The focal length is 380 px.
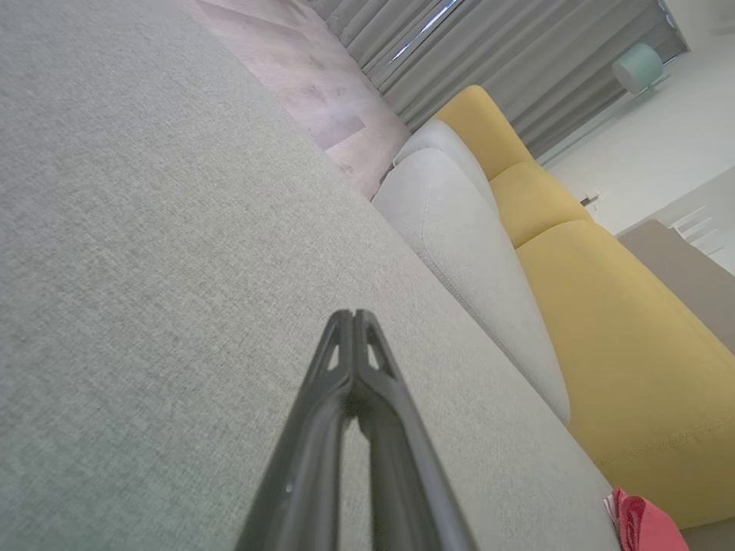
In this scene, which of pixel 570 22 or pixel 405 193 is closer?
pixel 405 193

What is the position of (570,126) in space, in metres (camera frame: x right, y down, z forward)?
(1.752, -1.292, 3.324)

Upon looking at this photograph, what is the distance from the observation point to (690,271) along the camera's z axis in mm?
1345

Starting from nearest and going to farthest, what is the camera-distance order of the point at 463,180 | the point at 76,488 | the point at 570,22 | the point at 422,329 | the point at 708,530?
1. the point at 76,488
2. the point at 422,329
3. the point at 708,530
4. the point at 463,180
5. the point at 570,22

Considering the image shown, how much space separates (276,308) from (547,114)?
3767mm

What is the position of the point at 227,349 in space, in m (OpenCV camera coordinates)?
(-0.064, 0.034, 0.167)

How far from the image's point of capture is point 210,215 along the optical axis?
0.20 meters

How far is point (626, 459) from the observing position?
73.4 centimetres

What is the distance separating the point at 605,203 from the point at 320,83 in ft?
5.53

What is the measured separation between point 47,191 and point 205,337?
3.43 inches

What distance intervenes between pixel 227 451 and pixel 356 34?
381.4cm

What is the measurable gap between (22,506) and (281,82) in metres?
1.74

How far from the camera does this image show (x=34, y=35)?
0.613ft

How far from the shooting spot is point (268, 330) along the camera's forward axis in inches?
7.50

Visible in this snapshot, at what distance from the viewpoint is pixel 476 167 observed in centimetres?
219.7

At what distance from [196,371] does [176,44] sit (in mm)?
287

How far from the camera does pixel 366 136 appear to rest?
7.043 ft

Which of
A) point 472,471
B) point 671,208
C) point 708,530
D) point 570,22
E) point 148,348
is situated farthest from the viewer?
point 570,22

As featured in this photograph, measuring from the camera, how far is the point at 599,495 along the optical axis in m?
0.46

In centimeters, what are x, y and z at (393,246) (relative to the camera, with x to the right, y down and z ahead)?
(2.8, -3.0, 39.8)

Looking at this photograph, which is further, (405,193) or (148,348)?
(405,193)

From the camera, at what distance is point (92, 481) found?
0.11m

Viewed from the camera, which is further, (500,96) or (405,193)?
(500,96)
